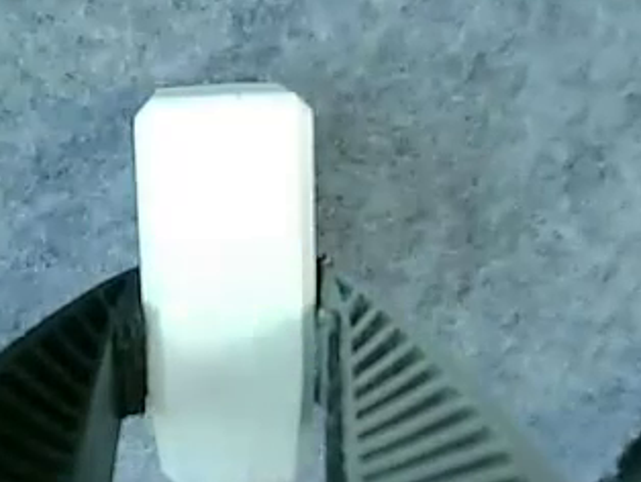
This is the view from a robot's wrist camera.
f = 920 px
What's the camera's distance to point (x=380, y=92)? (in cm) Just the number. 14.1
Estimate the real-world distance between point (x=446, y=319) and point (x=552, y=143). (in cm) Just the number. 3.8
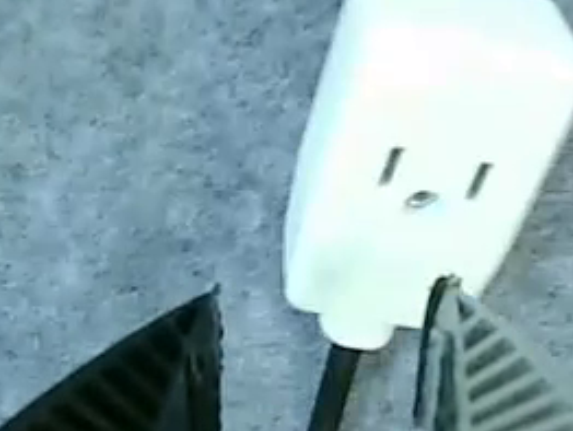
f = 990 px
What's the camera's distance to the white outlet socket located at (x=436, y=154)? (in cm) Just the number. 12.7
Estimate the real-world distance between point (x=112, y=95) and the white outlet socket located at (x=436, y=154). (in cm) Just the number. 4.9
